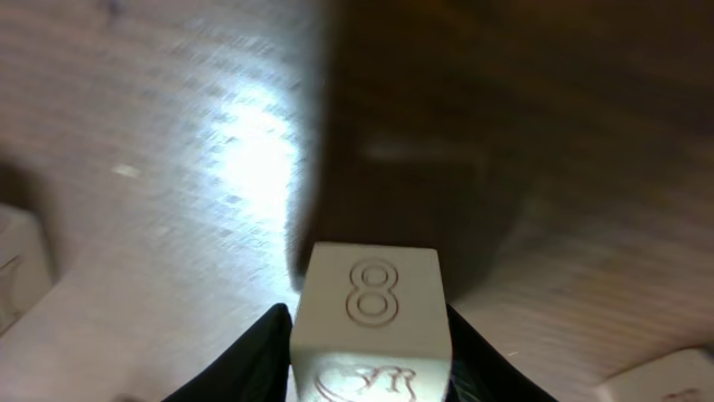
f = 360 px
sensor-to-surface at <431, 25> distance (centimeters)	6.1
Euclidean the surface at <117, 283>–the surface at <173, 73> (centimeters)	7.0
the surface at <185, 192> to the surface at <571, 139> dist (centimeters)	8.4
the surface at <485, 302> camera depth (centimeters)	9.7
Distance (the surface at <485, 302>, the surface at <431, 25>) (centimeters)	7.1
sensor-to-surface at <117, 283> distance (centimeters)	10.5
camera-to-surface at <571, 139> distance (centimeters)	7.0
